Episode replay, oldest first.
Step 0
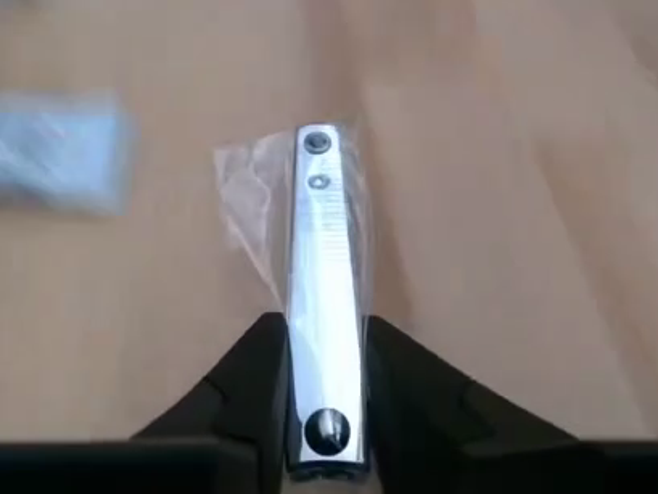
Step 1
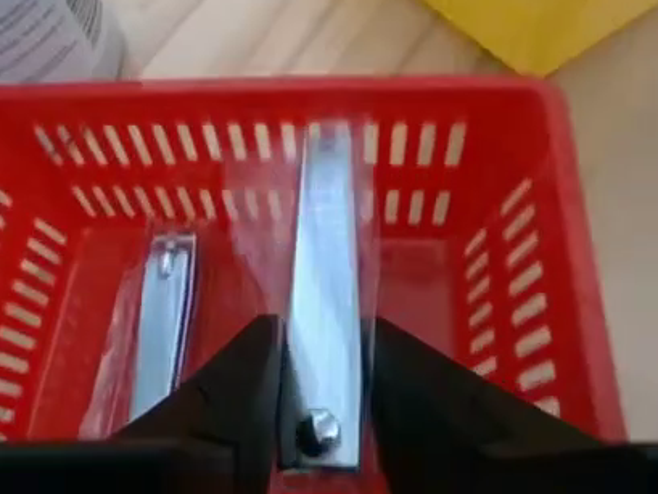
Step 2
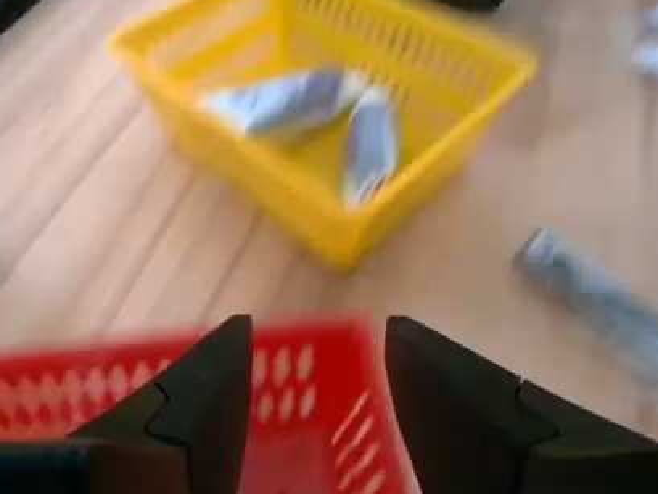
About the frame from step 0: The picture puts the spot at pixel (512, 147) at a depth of 0.163 meters.
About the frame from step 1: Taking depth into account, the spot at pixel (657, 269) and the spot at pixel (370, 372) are 0.110 meters apart.
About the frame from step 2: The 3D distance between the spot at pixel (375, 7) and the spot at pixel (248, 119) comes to 0.087 meters.
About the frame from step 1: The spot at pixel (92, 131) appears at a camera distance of 0.131 meters.
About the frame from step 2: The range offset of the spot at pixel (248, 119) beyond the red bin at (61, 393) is 0.068 meters.
